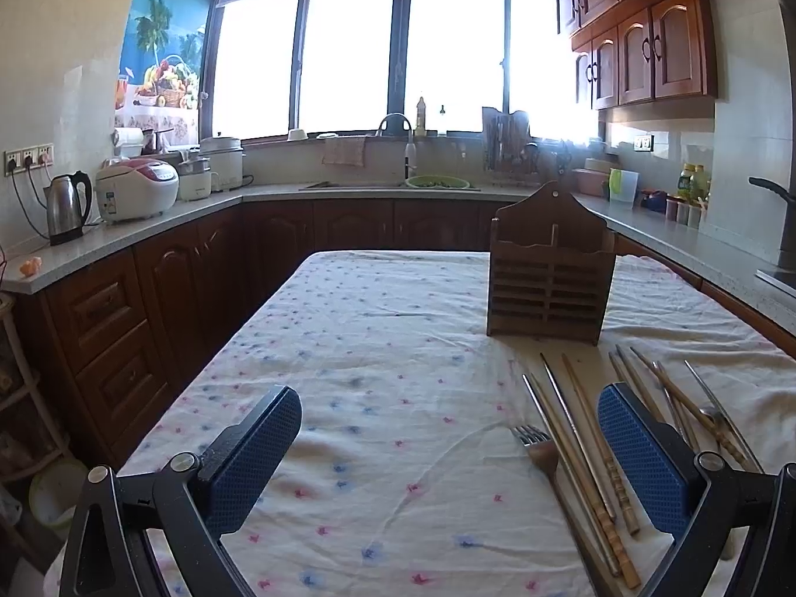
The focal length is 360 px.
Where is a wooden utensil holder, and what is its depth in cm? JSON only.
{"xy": [550, 248], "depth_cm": 38.6}
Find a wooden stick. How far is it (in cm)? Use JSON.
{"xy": [628, 512], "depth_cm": 18.4}
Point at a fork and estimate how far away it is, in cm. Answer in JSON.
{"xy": [540, 446], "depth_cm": 24.6}
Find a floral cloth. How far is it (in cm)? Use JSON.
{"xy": [404, 530], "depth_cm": 18.2}
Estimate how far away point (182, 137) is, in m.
1.662
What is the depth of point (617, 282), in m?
0.627
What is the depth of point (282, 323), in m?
0.429
